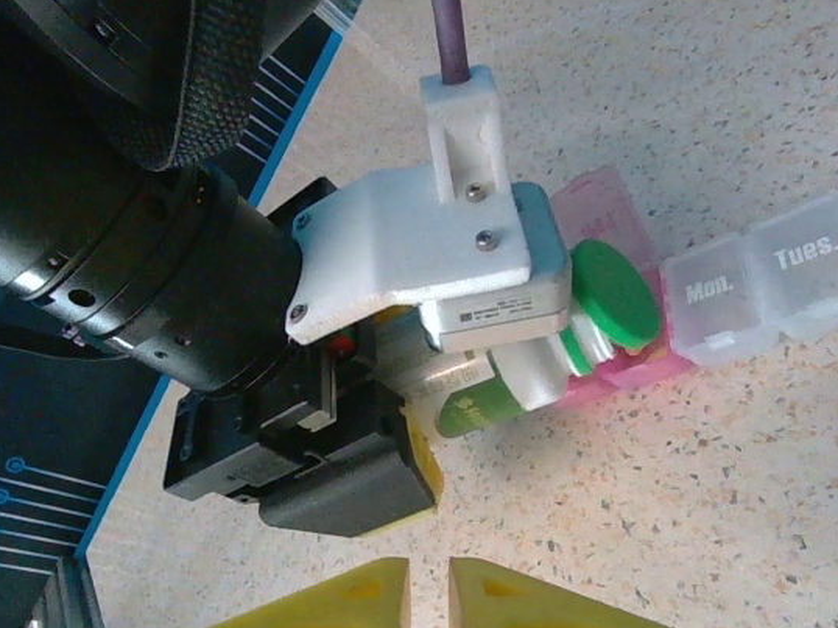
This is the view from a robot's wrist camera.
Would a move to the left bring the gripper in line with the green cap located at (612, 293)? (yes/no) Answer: No
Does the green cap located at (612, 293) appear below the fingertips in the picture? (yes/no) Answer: No.
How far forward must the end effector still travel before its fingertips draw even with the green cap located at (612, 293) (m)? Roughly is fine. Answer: Approximately 0.11 m.
